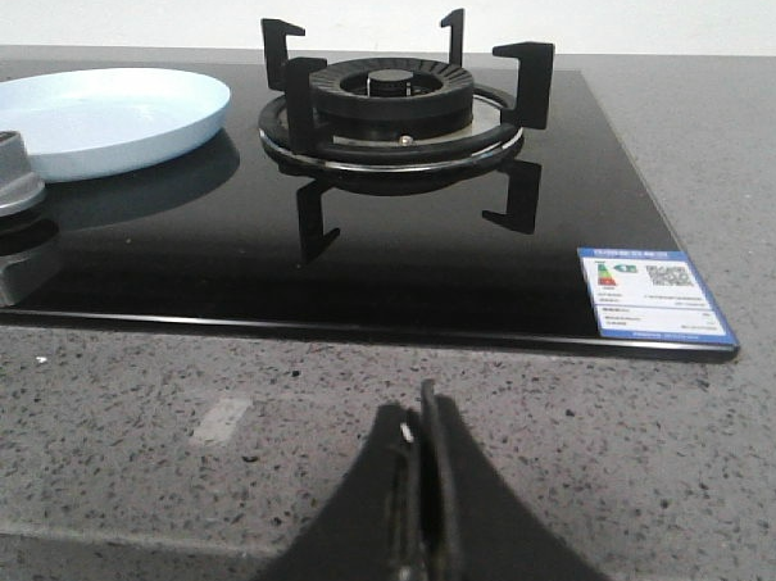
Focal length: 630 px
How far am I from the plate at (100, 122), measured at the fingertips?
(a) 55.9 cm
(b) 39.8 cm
(b) 39.8 cm
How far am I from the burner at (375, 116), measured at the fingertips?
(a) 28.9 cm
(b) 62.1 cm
(a) 28.9 cm
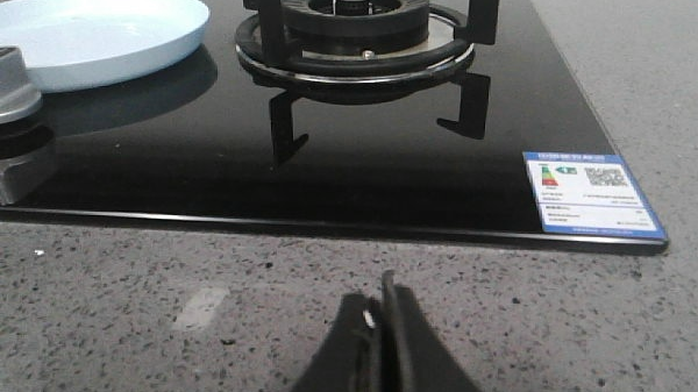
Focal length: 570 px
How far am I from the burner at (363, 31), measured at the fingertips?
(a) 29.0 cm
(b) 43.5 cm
(a) 29.0 cm
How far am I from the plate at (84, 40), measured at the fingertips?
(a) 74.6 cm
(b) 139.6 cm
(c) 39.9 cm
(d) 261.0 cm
(c) 39.9 cm
